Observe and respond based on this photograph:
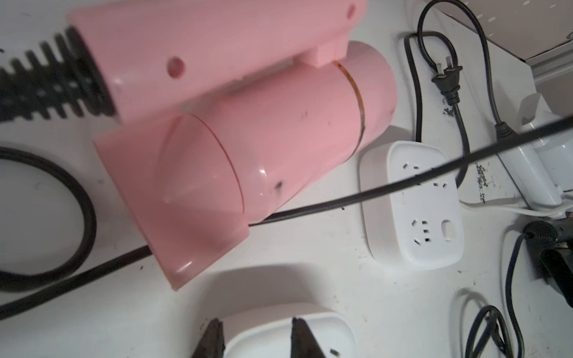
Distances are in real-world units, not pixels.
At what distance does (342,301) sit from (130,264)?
0.15m

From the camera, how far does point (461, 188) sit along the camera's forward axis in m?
0.33

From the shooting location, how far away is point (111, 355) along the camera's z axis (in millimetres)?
114

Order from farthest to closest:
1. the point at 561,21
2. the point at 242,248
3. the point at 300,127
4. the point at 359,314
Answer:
the point at 561,21 > the point at 359,314 > the point at 242,248 > the point at 300,127

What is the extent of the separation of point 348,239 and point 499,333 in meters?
0.23

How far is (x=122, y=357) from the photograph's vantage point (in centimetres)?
11.7

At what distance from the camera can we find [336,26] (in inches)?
4.79

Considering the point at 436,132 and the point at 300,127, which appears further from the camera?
the point at 436,132

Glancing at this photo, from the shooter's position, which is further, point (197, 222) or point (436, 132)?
point (436, 132)

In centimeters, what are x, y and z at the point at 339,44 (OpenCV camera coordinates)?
(2.5, -6.2, 13.6)

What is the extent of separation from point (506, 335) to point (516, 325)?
0.092ft

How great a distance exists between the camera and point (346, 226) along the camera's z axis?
0.710 ft

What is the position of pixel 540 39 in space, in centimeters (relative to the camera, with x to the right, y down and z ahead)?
(45.7, -23.7, 54.3)

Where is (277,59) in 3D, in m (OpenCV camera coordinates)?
(-0.004, -0.045, 0.108)

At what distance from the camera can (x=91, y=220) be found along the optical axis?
11.9cm

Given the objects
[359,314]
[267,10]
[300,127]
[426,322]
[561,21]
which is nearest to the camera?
[267,10]

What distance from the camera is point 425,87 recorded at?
0.33 m

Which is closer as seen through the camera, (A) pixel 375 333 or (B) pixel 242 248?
(B) pixel 242 248

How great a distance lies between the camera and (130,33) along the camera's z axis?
2.69 inches

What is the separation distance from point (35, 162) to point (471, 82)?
0.48m

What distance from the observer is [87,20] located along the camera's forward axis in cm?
6.3

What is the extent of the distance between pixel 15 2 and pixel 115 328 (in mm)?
157

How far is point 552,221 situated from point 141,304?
1.648 ft
